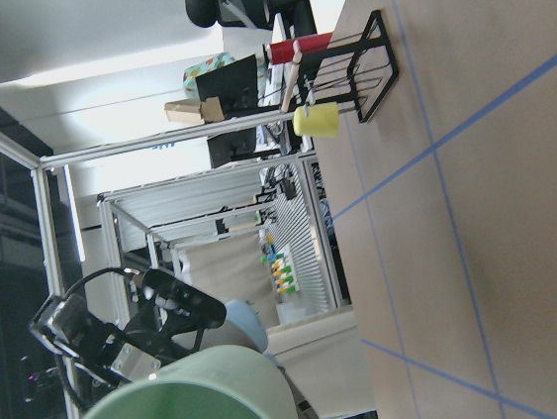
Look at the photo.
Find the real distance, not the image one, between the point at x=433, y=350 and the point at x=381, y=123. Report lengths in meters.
approx 0.414 meters
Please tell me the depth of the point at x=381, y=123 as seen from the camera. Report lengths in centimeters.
Estimated at 84.1 centimeters.
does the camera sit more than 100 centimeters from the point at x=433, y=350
no
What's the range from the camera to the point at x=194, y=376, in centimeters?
I'd say 18.3 centimeters.
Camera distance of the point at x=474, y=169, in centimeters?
Looks like 60.0 centimeters.
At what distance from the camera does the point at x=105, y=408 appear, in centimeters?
The point at x=105, y=408 sits about 18.5 centimeters away.
